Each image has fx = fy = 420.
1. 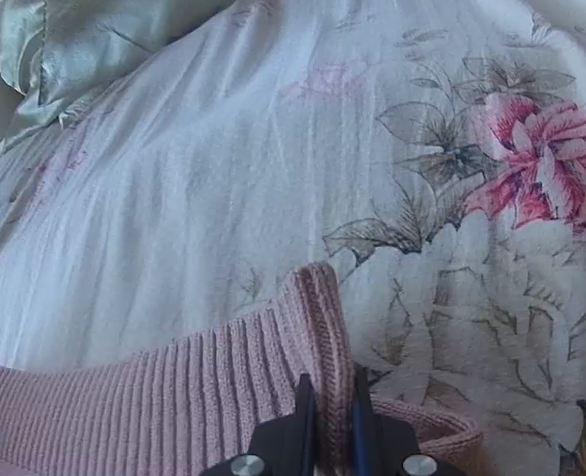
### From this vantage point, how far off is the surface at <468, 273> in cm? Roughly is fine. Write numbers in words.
seventeen centimetres

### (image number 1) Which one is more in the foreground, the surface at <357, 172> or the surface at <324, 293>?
the surface at <324, 293>

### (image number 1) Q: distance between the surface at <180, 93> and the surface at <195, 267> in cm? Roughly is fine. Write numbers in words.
twenty-five centimetres

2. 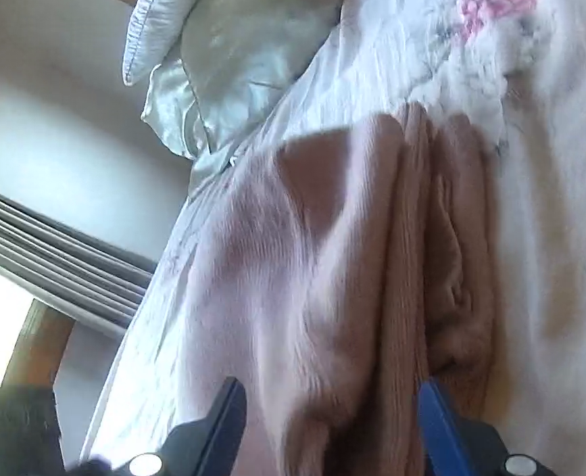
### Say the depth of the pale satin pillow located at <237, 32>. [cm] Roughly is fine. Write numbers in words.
eighty-three centimetres

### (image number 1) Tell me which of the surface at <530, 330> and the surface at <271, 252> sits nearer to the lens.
the surface at <530, 330>

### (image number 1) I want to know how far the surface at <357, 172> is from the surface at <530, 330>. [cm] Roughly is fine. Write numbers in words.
thirteen centimetres

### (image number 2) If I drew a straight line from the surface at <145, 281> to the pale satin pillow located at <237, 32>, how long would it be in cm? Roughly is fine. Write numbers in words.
one hundred twelve centimetres

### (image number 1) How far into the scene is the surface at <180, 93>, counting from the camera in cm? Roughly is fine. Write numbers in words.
forty-two centimetres

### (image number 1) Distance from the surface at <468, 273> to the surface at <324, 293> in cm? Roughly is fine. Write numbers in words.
eight centimetres

